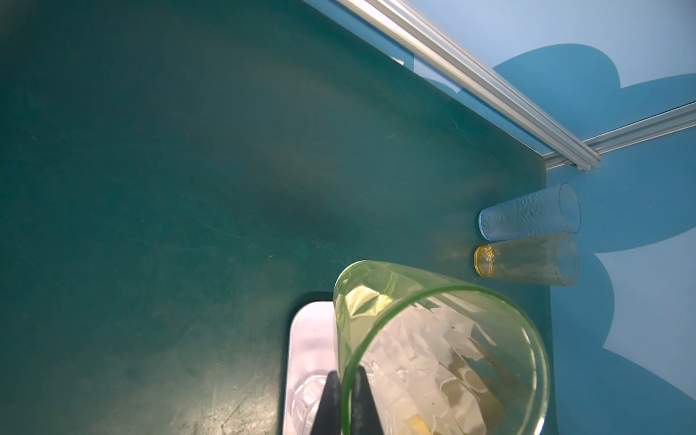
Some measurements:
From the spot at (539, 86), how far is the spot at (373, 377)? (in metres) Approximately 0.61 metres.
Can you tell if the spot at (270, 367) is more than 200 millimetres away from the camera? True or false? True
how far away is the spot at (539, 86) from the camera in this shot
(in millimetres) Looks like 478 millimetres.
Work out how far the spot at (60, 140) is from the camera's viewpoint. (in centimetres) Roughly 22 centimetres.
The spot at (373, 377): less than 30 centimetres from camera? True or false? True
